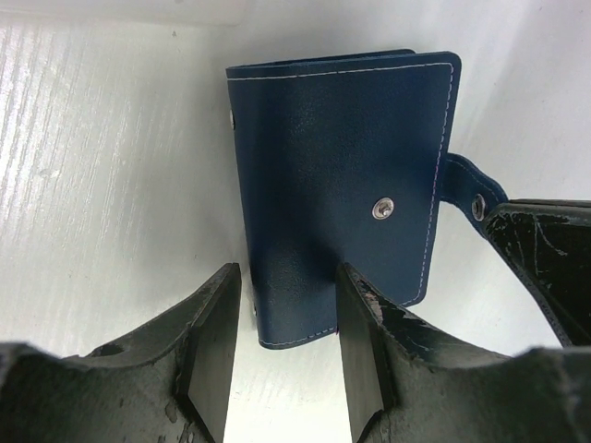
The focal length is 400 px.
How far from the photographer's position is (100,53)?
0.115 meters

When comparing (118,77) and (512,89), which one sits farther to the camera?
(512,89)

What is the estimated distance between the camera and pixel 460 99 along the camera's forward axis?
16.8cm

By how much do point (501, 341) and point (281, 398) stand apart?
0.450 ft

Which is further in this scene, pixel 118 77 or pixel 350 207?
pixel 350 207

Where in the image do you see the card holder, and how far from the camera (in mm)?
(343, 175), 134 mm

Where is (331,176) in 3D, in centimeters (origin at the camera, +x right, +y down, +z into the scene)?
(1.2, -1.5, 13.3)

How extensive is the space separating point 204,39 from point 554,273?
12.5cm

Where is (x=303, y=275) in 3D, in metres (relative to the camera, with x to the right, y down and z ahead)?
(0.003, 0.020, 0.146)

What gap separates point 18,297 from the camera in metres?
0.126

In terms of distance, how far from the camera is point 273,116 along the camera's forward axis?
4.73 inches

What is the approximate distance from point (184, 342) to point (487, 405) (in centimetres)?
5.6

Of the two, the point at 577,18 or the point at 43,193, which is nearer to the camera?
the point at 43,193

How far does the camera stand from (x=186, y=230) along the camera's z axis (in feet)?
0.461

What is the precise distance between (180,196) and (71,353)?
68mm

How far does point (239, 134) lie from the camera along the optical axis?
4.92 inches

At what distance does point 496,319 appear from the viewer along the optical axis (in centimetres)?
22.4

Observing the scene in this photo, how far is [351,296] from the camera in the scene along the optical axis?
108 mm
